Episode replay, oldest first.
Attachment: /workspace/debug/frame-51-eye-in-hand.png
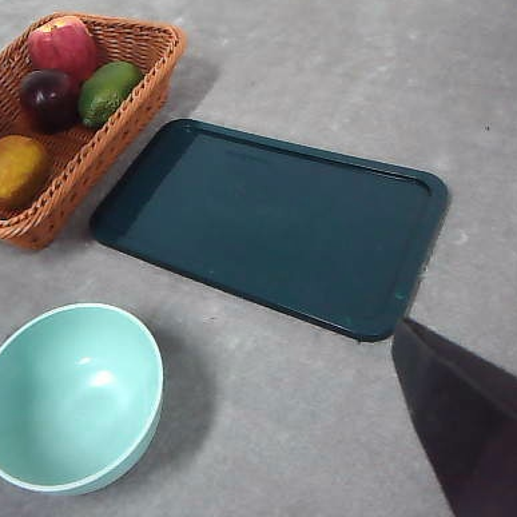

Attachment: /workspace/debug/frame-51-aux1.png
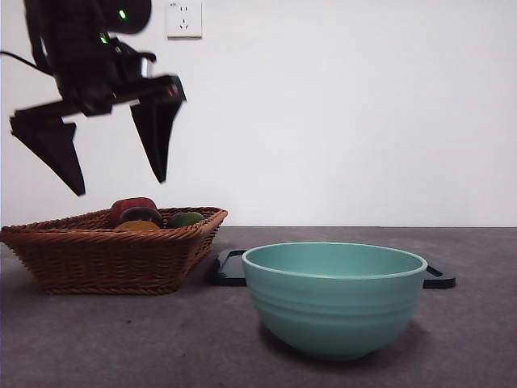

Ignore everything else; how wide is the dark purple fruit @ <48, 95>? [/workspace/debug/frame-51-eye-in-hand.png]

I'd put it at 0.054 m.

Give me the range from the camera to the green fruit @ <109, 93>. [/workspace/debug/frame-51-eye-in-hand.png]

About 0.567 m from the camera.

